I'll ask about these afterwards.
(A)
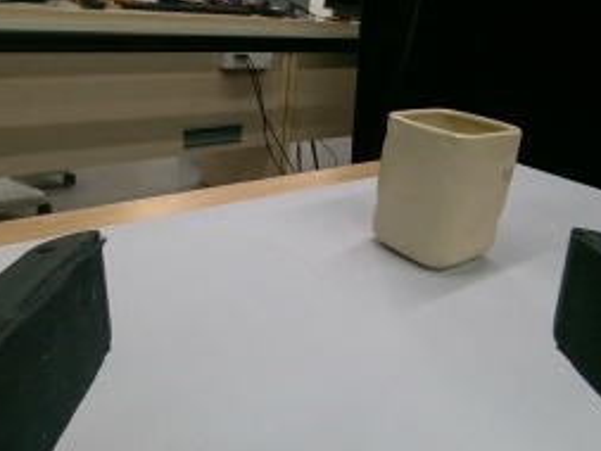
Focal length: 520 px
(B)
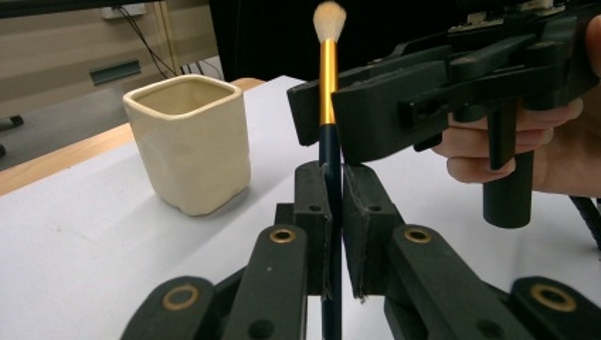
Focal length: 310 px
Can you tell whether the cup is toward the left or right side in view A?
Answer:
right
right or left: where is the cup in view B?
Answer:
left
